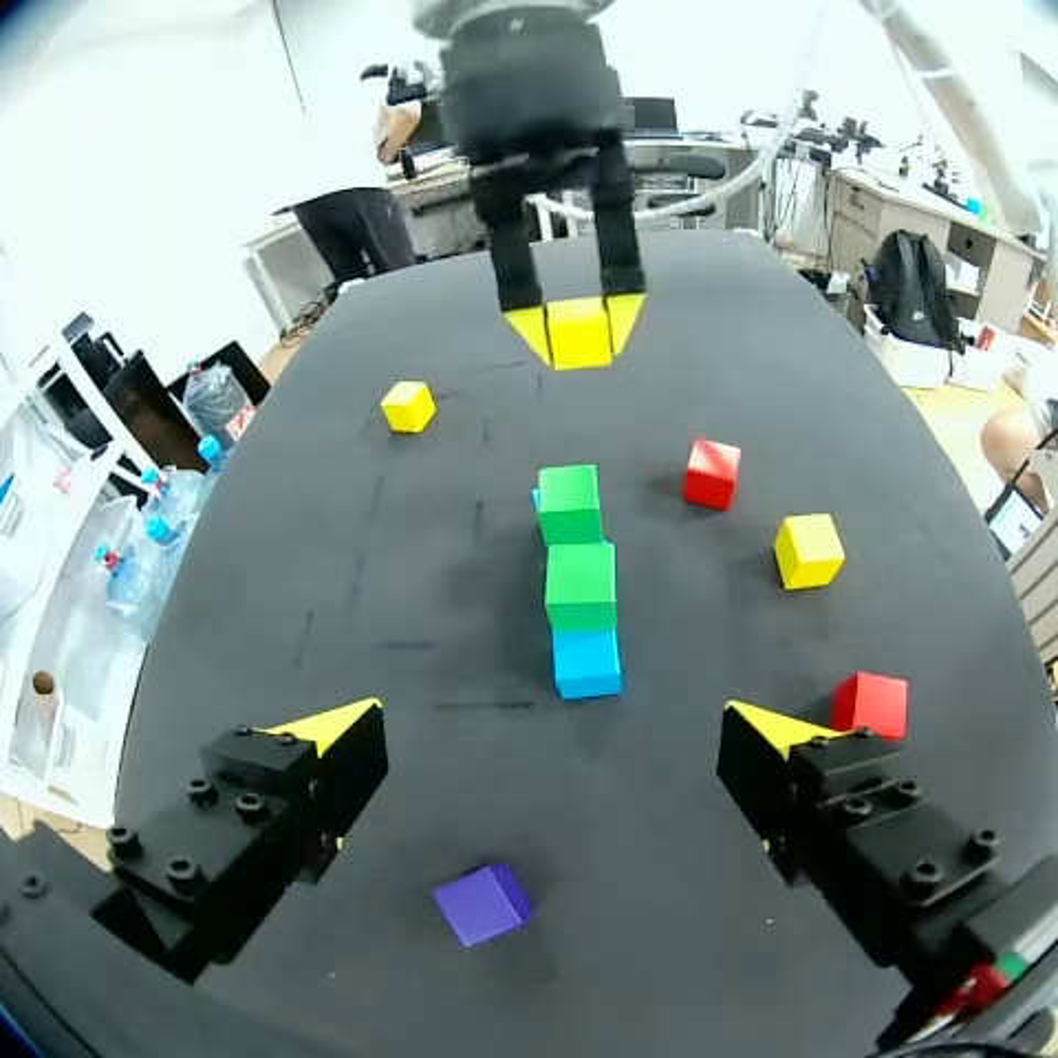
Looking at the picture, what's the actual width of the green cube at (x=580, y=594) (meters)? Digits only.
0.028
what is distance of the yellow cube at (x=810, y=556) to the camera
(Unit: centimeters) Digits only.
21.8
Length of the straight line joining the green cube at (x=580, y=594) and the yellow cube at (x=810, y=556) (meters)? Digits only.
0.127
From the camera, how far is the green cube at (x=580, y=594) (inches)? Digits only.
7.6
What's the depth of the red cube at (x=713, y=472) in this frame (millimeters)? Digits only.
260
